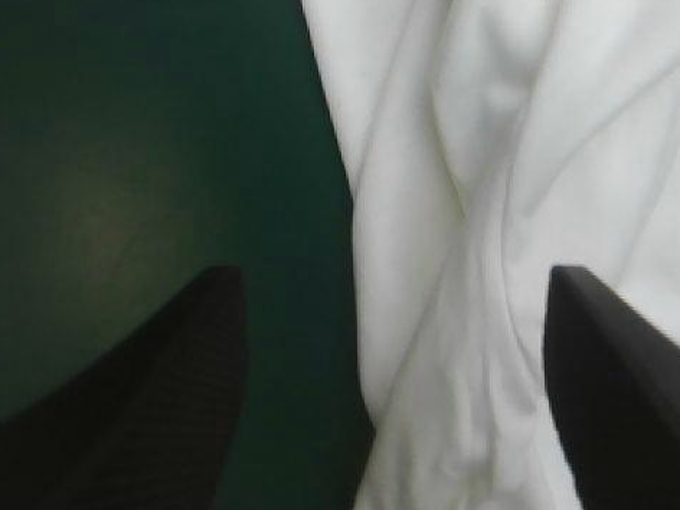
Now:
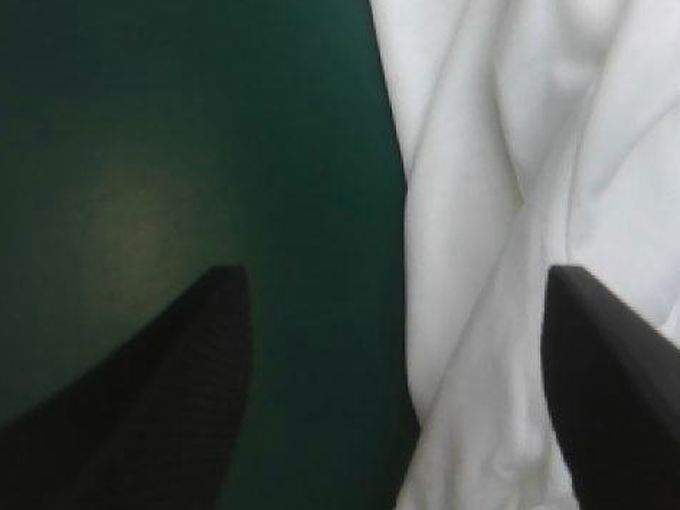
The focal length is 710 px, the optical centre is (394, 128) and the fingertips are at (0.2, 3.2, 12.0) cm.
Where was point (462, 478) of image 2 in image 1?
[414, 479]
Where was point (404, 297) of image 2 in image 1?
[354, 308]
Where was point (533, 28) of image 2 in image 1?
[466, 55]
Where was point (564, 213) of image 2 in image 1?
[498, 234]
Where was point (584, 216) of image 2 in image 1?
[517, 236]
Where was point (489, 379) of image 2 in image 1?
[435, 387]
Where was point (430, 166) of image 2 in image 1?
[373, 184]
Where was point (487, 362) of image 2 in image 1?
[433, 371]
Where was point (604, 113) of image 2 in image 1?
[534, 138]
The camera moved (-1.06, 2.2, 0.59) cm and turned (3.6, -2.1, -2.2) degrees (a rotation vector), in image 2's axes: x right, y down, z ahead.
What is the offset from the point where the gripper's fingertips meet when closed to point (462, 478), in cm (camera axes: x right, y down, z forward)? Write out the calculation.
Match in image 1: (414, 479)
Lens distortion: small
Without the rotation = (414, 479) rotated by (-3.6, 2.1, 2.2) degrees = (426, 538)
Parallax in y = 538 − 478 = 60 px
Pixels from centre = 538 − 128 = 410 px
Depth = (focal length × move down − pixels from centre × move ahead) / parallax = (710 × 2.2 − 410 × 0.59) / 60 = (1562 − 241.9) / 60 = 1320.1 / 60 = 22.0 cm
Right of the camera = (x − centre x) × depth / focal length = (462 − 394) × 22.0 / 710 = 2.1 cm
Down from the camera = (y − centre y) × depth / focal length = (478 − 128) × 22.0 / 710 = 10.8 cm
From the fingertips = (right, down, depth) − fingertips = (2.1, 10.8, 22.0) − (0.2, 3.2, 12.0) = (1.9, 7.6, 10.0) cm
Would closing now pinch that exact spot? no
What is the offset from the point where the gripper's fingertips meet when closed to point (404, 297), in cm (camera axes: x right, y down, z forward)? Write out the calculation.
Match in image 1: (354, 308)
Lens distortion: small
Without the rotation = (354, 308) rotated by (-3.6, 2.1, 2.2) degrees = (372, 355)
Parallax in y = 355 − 297 = 58 px
Pixels from centre = 355 − 128 = 227 px
Depth = (focal length × move down − pixels from centre × move ahead) / parallax = (710 × 2.2 − 227 × 0.59) / 58 = (1562 − 133.93) / 58 = 1428.07 / 58 = 24.6 cm
Right of the camera = (x − centre x) × depth / focal length = (404 − 394) × 24.6 / 710 = 0.3 cm
Down from the camera = (y − centre y) × depth / focal length = (297 − 128) × 24.6 / 710 = 5.9 cm
From the fingertips = (right, down, depth) − fingertips = (0.3, 5.9, 24.6) − (0.2, 3.2, 12.0) = (0.1, 2.7, 12.6) cm
Would closing now pinch that exact spot? no
